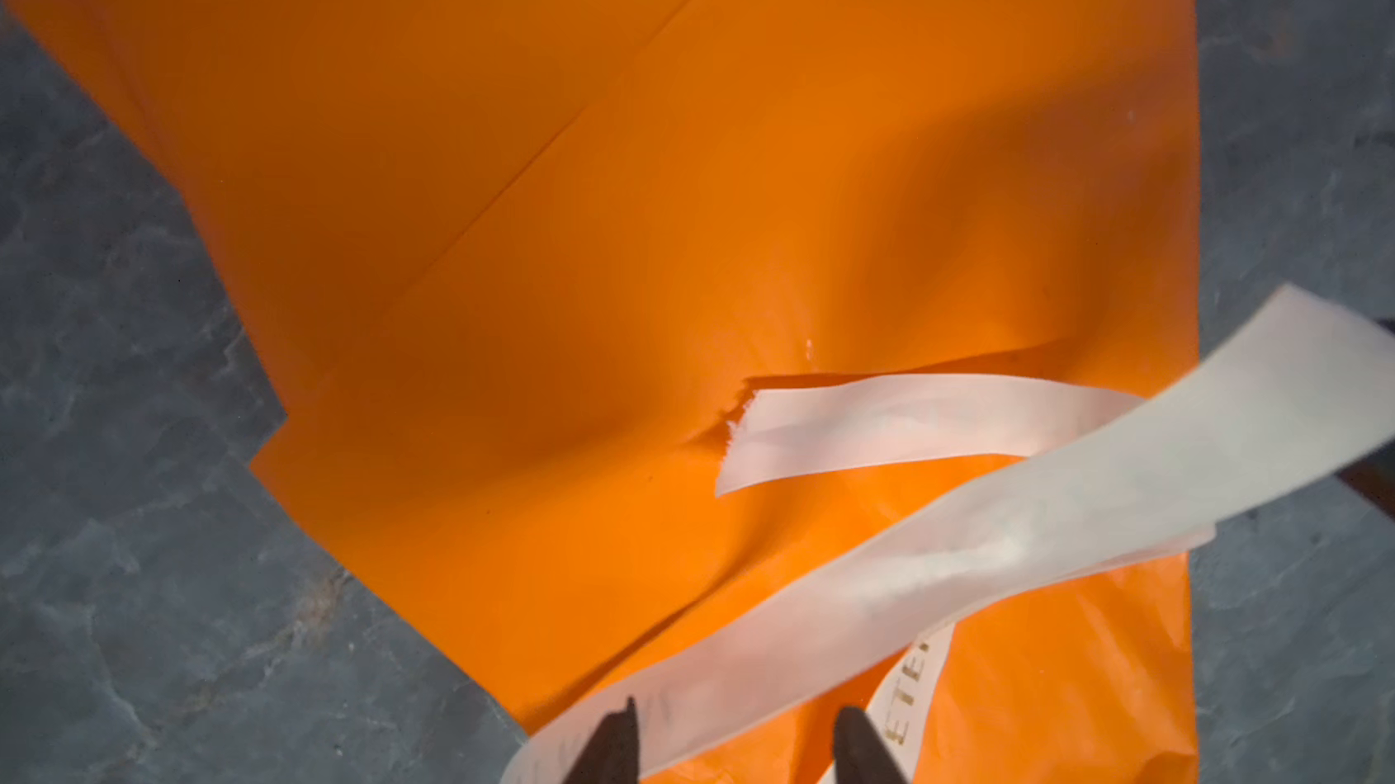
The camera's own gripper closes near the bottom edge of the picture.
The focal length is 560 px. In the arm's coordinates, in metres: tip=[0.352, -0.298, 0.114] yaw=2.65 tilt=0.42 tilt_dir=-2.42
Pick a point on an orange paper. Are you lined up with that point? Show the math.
Orange paper: at (561, 210)
Spot straight below the gripper: (681, 598)
Offset right in the picture ~ -0.030 m
Offset up in the picture ~ 0.095 m
Picture right, in the arm's axes = (cos(yaw), sin(yaw)) = (cos(2.65), sin(2.65)) = (-0.882, 0.472)
Picture up, in the arm's axes = (-sin(yaw), cos(yaw)) = (-0.472, -0.882)
Move = offset right * picture right + offset up * picture up = -0.030 * (-0.882, 0.472) + 0.095 * (-0.472, -0.882) = (-0.018, -0.098) m
Target = tip + move = (0.352, -0.298) + (-0.018, -0.098) = (0.334, -0.396) m
Length of the move = sqrt((-0.018)**2 + (-0.098)**2) = 0.100 m
Lined up (within 0.02 m)? 0.100 >= 0.02, so no
